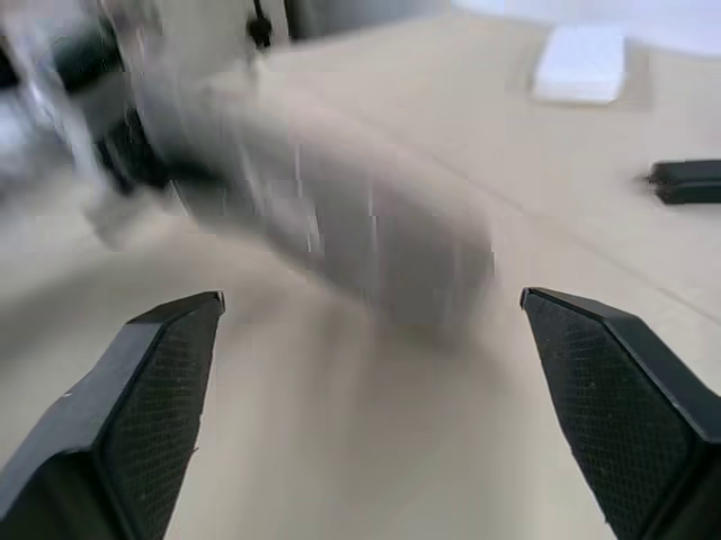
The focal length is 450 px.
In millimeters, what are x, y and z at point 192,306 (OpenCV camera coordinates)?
(-32, 7, 88)

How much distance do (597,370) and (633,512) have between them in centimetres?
2.1

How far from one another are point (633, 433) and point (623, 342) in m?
0.014

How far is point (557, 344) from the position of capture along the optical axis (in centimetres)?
9.0

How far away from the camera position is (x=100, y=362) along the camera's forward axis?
0.222ft

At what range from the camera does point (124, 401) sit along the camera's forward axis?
6.0 cm

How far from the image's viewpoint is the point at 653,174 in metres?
0.329

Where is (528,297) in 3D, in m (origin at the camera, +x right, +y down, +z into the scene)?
(0.041, 0.007, 0.104)

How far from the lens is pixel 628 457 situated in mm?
67

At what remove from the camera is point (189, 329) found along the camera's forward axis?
0.083 m

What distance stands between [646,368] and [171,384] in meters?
0.074

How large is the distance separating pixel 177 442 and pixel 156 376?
0.015 metres

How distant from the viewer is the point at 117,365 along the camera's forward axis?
0.066 m

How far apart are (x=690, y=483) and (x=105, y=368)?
8.2 centimetres

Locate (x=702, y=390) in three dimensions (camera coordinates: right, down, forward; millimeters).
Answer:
(48, 17, 61)

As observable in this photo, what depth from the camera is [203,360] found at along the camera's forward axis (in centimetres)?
9.1

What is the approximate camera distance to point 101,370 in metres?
0.066
